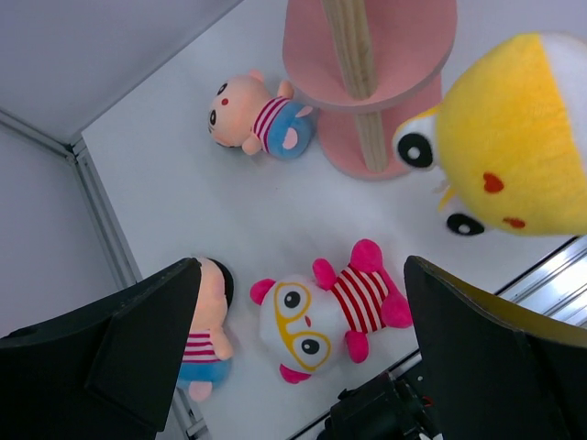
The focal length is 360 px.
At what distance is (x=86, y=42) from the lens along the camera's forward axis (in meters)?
0.652

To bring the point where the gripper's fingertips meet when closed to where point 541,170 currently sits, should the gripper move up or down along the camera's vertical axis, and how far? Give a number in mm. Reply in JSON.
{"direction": "up", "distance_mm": 43}

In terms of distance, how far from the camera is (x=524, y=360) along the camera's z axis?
0.067 m

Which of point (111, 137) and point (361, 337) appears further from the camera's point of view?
point (111, 137)

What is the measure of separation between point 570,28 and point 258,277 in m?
0.567

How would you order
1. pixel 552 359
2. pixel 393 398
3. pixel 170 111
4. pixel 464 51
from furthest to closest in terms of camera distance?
pixel 170 111 → pixel 464 51 → pixel 393 398 → pixel 552 359

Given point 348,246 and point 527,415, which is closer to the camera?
point 527,415

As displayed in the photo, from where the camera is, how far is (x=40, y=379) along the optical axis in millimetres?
60

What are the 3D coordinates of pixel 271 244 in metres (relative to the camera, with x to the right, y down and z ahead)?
(-0.040, 0.036, 0.540)

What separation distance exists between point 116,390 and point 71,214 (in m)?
0.704

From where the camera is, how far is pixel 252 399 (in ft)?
1.576

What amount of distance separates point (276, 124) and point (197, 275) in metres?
0.408

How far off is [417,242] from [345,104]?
0.726 ft

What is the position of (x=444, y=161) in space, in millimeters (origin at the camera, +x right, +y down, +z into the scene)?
(85, -34, 209)

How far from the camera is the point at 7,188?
0.574m

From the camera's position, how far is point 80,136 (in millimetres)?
767

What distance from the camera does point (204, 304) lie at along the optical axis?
460mm

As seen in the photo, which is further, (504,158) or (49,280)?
(49,280)

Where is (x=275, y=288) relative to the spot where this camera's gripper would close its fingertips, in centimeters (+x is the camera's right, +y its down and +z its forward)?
(-2.9, 6.5, 29.6)

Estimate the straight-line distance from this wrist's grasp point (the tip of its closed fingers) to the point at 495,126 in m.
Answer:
0.119

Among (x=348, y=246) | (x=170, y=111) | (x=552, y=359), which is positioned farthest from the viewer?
(x=170, y=111)

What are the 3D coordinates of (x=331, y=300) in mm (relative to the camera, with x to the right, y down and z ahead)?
(38, 92, 413)

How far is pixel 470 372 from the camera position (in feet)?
0.292

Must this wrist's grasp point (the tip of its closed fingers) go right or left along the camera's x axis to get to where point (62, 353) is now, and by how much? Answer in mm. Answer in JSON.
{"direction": "left", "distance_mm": 44}

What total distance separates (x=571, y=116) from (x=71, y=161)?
2.854ft

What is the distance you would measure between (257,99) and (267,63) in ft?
0.518

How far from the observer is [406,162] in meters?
0.237
